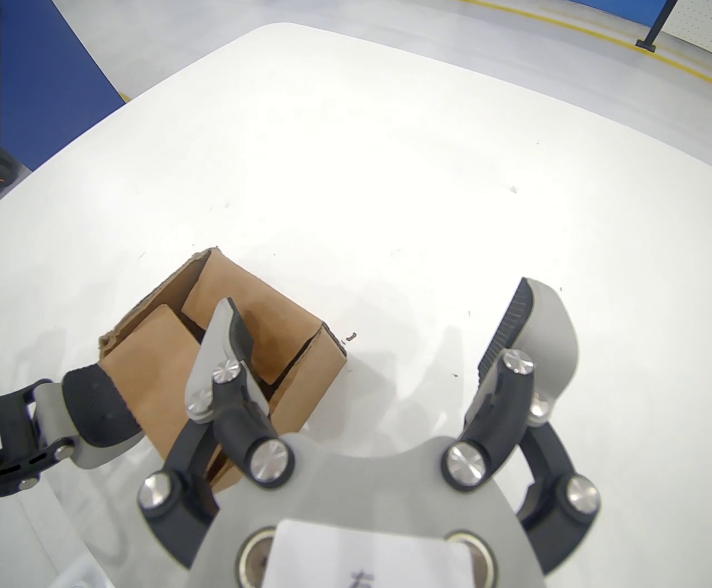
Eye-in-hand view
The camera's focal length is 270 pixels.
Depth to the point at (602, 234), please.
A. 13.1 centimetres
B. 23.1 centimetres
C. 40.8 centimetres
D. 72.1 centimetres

B

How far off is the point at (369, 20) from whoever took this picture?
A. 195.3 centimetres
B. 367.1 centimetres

A

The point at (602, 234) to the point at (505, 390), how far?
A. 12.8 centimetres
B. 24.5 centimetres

B

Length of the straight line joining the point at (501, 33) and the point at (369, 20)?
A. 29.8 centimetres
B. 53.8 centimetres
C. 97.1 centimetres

C

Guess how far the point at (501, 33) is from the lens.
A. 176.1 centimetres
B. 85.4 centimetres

A

